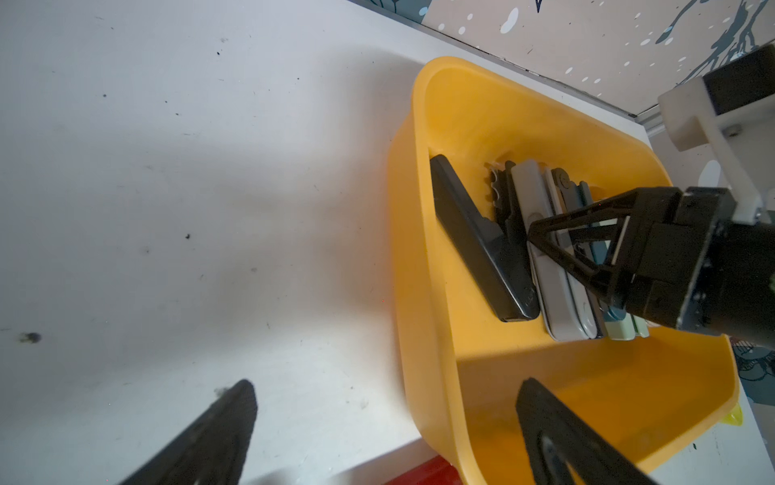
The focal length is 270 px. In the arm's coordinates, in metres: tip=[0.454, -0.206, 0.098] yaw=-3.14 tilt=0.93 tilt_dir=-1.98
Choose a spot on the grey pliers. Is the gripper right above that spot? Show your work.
Grey pliers: pixel (554, 294)
Going straight down, the gripper lands at: (323, 372)
Offset right in the picture ≈ 0.164 m
Offset up in the picture ≈ 0.048 m
Picture right, in the arm's axes = (cos(yaw), sin(yaw)) = (cos(-3.14), sin(-3.14)) = (-1.000, -0.002)
Picture up, in the arm's axes = (-sin(yaw), cos(yaw)) = (0.002, -1.000)
Move = offset right · picture right + offset up · picture up = 0.164 · (-1.000, -0.002) + 0.048 · (0.002, -1.000) = (-0.164, -0.048) m
Goal = tip + move = (0.454, -0.206) + (-0.164, -0.048) = (0.290, -0.254) m
Distance to move = √((-0.164)² + (-0.048)²) = 0.171 m
Lined up (within 0.02 m)? 0.171 ≥ 0.02, so no
